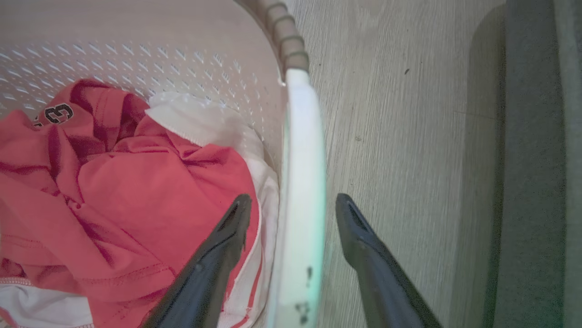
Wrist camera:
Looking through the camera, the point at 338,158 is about 23.5 centimetres away.
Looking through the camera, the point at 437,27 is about 25.6 centimetres away.
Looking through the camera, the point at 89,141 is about 18.5 centimetres away.
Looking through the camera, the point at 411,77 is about 24.6 centimetres away.
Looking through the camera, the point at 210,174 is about 18.0 centimetres away.
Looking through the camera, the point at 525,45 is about 14.4 centimetres away.
